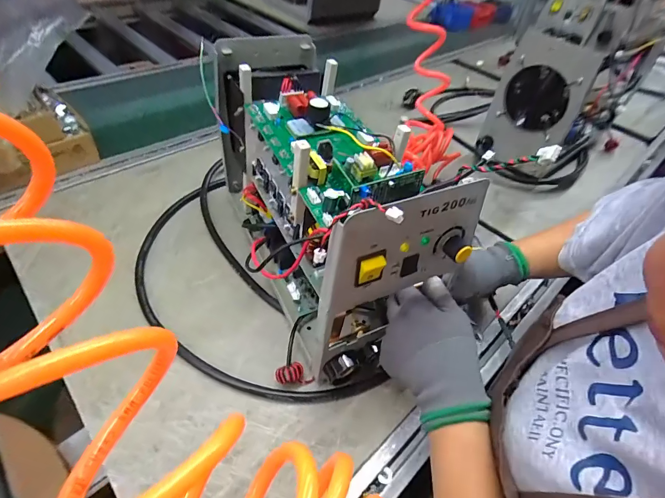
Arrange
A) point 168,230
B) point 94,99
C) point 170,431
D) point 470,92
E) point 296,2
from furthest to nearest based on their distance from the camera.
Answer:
1. point 296,2
2. point 470,92
3. point 94,99
4. point 168,230
5. point 170,431

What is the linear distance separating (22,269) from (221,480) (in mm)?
382

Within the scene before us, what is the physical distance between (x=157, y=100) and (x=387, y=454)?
839mm

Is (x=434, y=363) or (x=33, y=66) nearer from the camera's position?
(x=434, y=363)

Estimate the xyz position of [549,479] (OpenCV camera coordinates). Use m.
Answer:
(0.134, 0.143, 0.225)

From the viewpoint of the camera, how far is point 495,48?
123.9cm

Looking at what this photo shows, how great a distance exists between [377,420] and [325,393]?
0.061m

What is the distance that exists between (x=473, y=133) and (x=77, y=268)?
86.1 centimetres

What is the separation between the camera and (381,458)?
14.32 inches

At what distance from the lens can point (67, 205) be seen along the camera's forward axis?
551 mm

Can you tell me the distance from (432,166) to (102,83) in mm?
777

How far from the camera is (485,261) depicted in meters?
0.438

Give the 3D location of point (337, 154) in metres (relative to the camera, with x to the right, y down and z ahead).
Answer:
(0.006, -0.102, 0.390)

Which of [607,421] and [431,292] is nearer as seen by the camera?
[607,421]

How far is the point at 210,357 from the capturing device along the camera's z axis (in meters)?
0.413

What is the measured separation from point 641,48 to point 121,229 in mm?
1008

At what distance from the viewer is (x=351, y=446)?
14.50 inches

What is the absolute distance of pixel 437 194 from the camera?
0.264 metres

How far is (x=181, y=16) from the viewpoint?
1.395 meters

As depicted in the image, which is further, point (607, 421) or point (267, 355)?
point (267, 355)

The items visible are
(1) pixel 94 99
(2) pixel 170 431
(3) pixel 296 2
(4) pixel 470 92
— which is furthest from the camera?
(3) pixel 296 2

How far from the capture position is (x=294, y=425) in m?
0.377

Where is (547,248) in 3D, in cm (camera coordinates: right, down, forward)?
(25.3, 0.0, 42.6)
